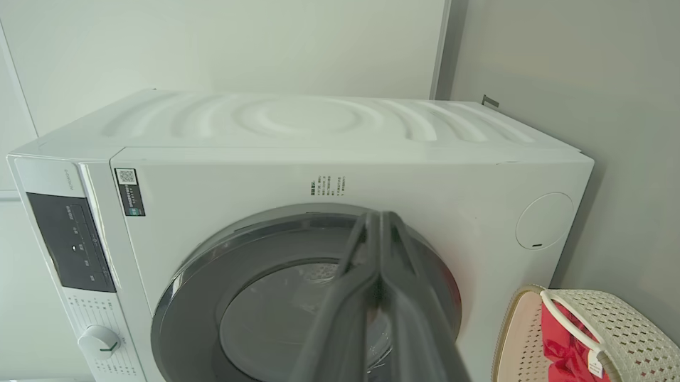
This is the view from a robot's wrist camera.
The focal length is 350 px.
**Range to the basket at [651, 361]? Roughly is fine. Reply in plain English.**
Somewhere near 331 mm.

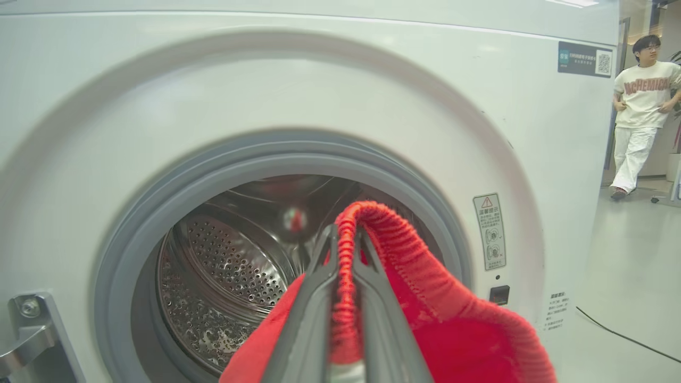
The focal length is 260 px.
**Range to the surface at [480, 224]? Roughly is fine. Reply in plain English.**
Somewhere near 213 mm.

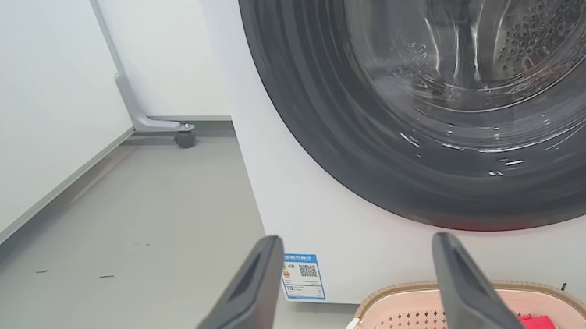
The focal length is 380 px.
**Range to the surface at [537, 306]? Roughly is fine. Reply in plain English.**
Somewhere near 409 mm.

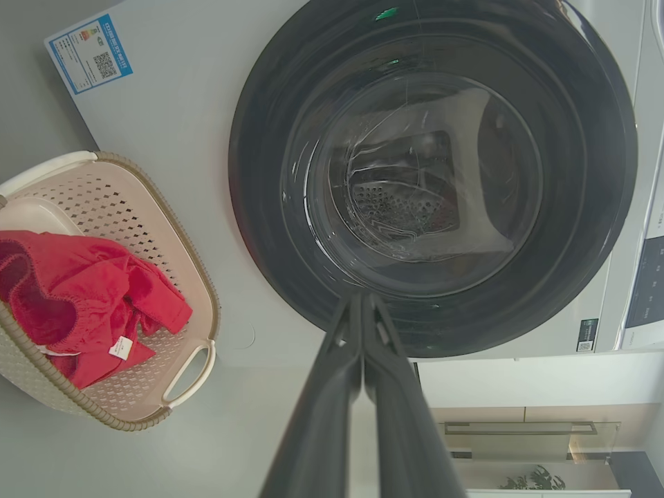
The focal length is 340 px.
**Range to the surface at [576, 248]? Roughly is fine. Reply in plain English.**
Somewhere near 340 mm.

